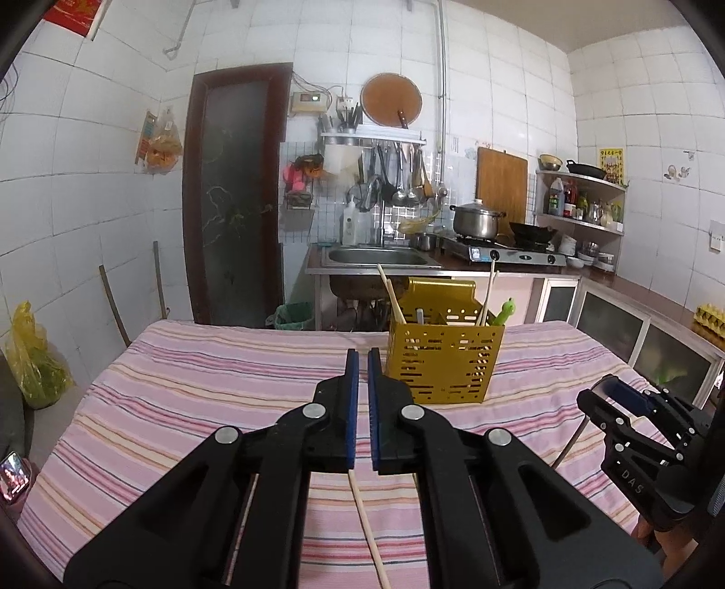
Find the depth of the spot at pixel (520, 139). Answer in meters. 1.553 m.
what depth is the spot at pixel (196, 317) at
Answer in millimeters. Around 1650 mm.
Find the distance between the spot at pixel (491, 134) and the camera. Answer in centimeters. Depth: 152.0 cm.
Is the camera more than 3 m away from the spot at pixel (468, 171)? No.
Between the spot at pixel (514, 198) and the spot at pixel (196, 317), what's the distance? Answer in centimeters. Around 231.3 cm, point to point.
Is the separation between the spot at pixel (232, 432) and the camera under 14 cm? Yes.
